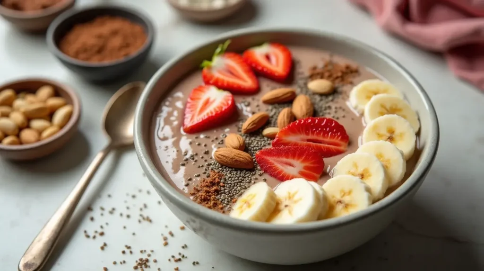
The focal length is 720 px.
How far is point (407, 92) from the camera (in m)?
0.426
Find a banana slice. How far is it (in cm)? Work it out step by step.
Pixel: (390, 108)
Edges: (366, 103), (418, 116)
Size in the image = √((418 - 366)² + (116 - 103)²) = 54 px
Real size ≈ 3.0 cm
Distance = focal length × real size / size in the image = 720 × 3.0 / 54 = 40.0 cm
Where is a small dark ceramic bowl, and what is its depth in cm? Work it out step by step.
Pixel: (104, 66)
Edges: (47, 37), (150, 48)
Size in the image = √((150 - 47)² + (48 - 37)²) = 104 px
Real size ≈ 7.5 cm
Distance = focal length × real size / size in the image = 720 × 7.5 / 104 = 51.9 cm
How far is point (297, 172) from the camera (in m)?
0.388
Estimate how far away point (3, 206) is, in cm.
43.9
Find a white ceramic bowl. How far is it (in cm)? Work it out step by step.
Pixel: (287, 234)
Edges: (139, 159), (432, 162)
Size in the image = √((432 - 139)² + (162 - 159)²) = 293 px
Real size ≈ 15.1 cm
Distance = focal length × real size / size in the image = 720 × 15.1 / 293 = 37.1 cm
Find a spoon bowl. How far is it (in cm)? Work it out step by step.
Pixel: (122, 113)
Edges: (113, 145), (132, 82)
Size in the image = √((132 - 113)² + (145 - 82)²) = 66 px
Real size ≈ 4.4 cm
Distance = focal length × real size / size in the image = 720 × 4.4 / 66 = 48.0 cm
